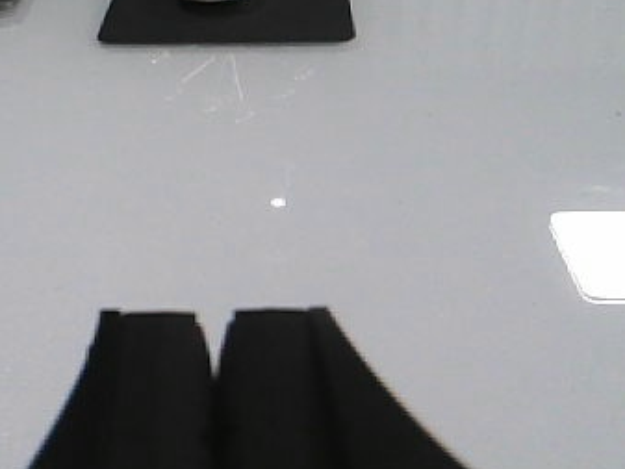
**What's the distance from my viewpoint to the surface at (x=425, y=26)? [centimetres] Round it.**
59 cm

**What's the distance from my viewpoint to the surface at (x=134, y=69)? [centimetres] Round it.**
53 cm

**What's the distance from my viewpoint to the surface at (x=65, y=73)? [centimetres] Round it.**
53 cm

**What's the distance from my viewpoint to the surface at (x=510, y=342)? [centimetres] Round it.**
36 cm

